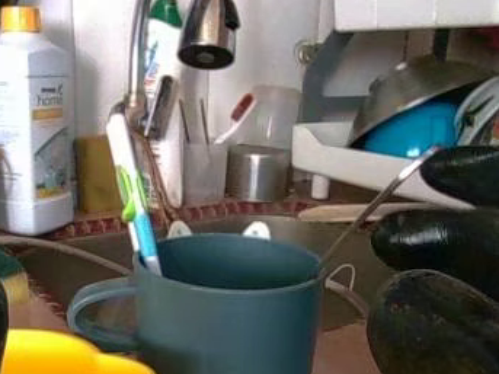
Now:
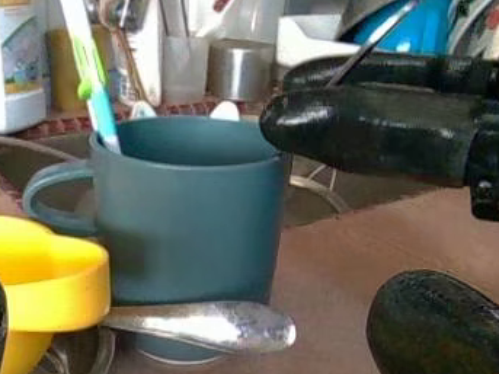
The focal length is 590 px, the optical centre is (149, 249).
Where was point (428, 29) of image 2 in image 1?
[436, 137]
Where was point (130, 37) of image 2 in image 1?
[153, 144]
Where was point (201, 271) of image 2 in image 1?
out of view
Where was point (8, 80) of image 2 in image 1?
[39, 186]
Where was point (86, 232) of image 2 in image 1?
[128, 347]
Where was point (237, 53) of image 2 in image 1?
[255, 158]
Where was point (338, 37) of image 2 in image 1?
[350, 143]
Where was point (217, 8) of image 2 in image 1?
[235, 117]
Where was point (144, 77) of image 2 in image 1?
[167, 181]
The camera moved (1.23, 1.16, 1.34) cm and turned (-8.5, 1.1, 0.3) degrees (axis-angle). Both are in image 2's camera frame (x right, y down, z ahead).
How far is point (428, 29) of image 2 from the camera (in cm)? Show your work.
Same point in image 1: (436, 137)
Lens distortion: small
Without the rotation = (436, 137) rotated by (8.5, -1.1, -0.3) degrees = (433, 43)
Parallax in y = 43 - 29 = 14 px
Pixels from centre = 43 - 249 = -206 px
Depth = (focal length · move down - pixels from centre · move ahead) / parallax = (590 · 1.16 - (-206) · 1.34) / 14 = (684.4 - (-276.04)) / 14 = 960.44 / 14 = 68.6 cm
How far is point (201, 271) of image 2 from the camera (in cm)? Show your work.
Same point in image 1: out of view, so can't triangulate
Depth ≈ 23.0 cm
